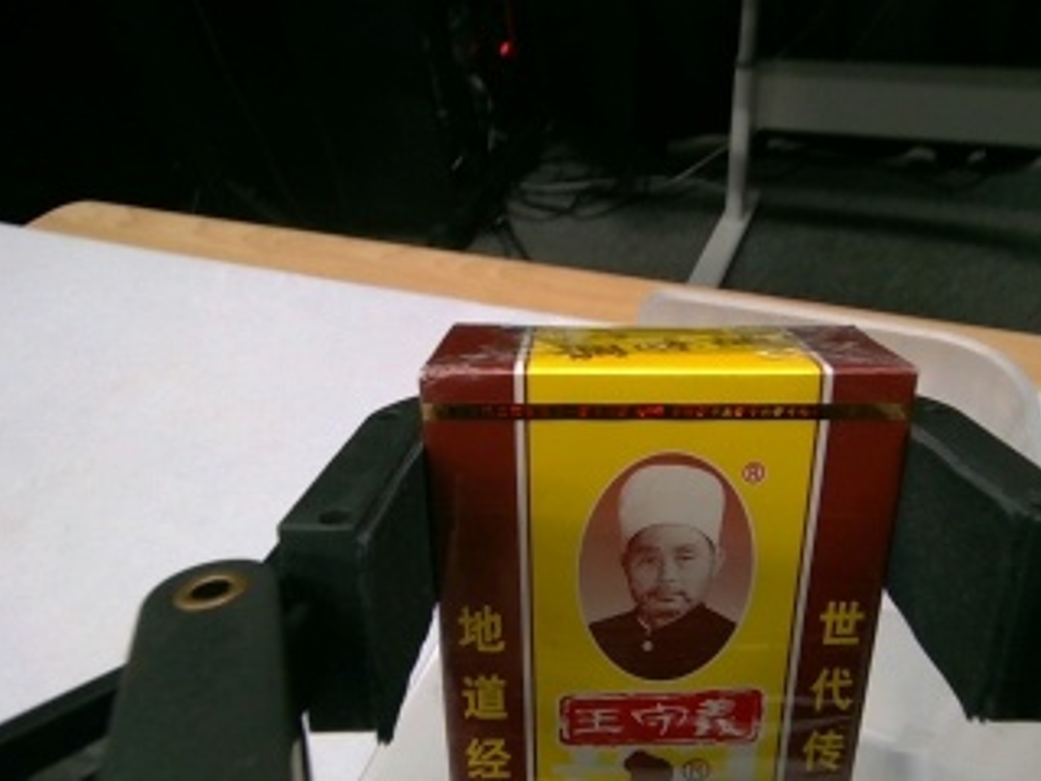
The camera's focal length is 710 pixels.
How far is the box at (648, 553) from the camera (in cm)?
8.9
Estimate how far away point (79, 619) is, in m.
0.271
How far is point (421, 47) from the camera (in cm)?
141.0
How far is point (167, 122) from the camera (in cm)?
129.9
